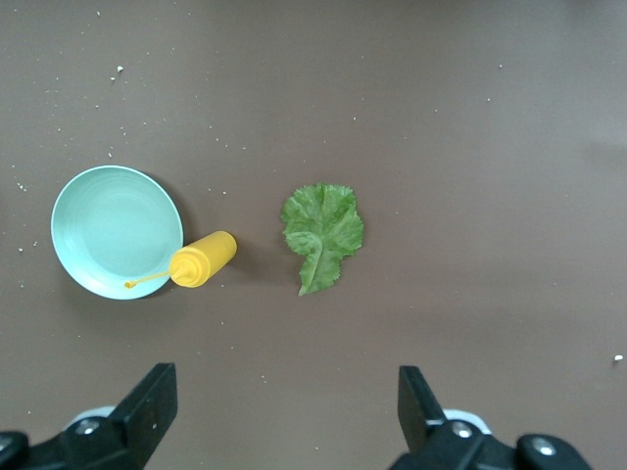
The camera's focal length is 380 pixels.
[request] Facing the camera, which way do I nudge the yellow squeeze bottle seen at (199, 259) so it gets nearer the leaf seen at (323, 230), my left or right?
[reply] left
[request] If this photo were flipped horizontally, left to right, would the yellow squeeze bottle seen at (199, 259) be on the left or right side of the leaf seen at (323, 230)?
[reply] right
